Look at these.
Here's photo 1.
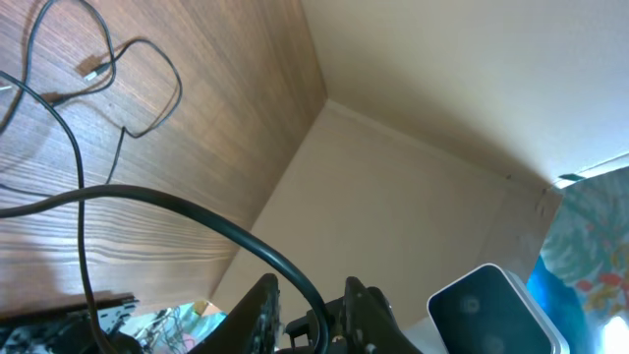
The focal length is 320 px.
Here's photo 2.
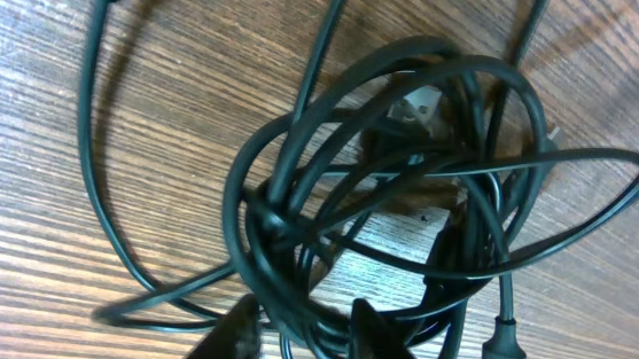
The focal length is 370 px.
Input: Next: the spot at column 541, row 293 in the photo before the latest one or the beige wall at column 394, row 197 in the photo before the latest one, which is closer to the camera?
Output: The beige wall at column 394, row 197 in the photo before the latest one
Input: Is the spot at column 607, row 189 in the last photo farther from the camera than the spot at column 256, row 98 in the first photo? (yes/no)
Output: No
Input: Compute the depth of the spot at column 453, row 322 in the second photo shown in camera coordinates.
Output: Approximately 13.9 cm
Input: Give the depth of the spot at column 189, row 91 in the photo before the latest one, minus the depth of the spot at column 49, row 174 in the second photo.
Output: 43.9 cm
